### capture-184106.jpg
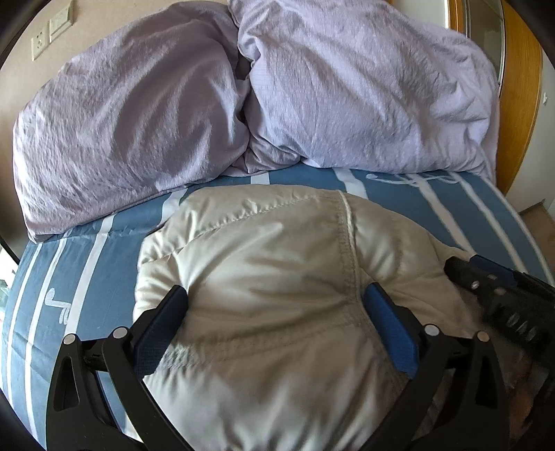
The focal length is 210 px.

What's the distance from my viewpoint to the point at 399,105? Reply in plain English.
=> The camera is 23 cm from the point at 399,105.
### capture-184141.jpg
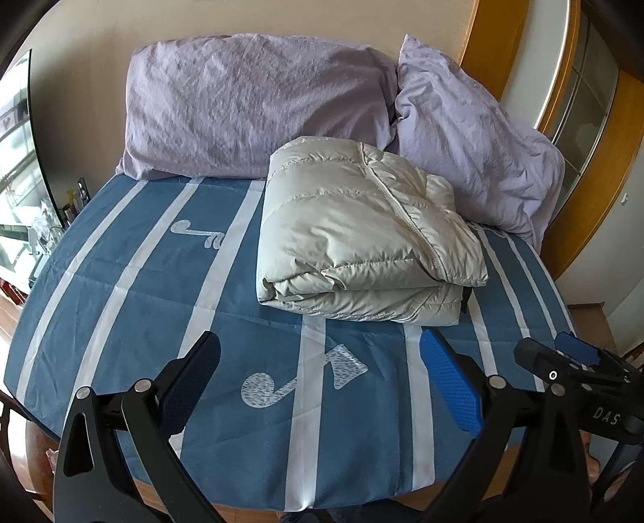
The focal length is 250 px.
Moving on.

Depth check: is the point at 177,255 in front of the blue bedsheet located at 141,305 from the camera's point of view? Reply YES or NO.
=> NO.
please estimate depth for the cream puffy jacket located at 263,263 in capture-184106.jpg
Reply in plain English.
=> Depth: 12 cm.
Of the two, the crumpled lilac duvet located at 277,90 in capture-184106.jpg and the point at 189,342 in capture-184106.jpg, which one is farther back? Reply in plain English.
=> I think the crumpled lilac duvet located at 277,90 in capture-184106.jpg.
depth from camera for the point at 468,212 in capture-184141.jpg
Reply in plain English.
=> 52 cm.
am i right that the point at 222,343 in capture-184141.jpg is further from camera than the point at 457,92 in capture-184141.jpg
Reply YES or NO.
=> NO.
